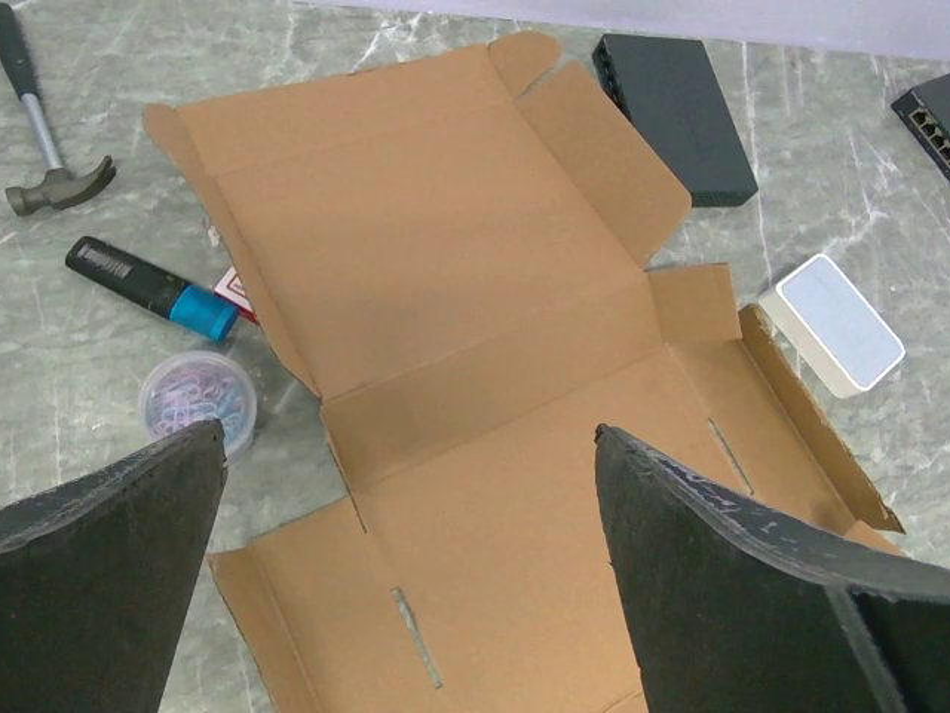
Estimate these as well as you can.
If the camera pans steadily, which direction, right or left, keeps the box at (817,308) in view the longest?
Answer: Right
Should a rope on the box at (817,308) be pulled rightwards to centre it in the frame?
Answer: No
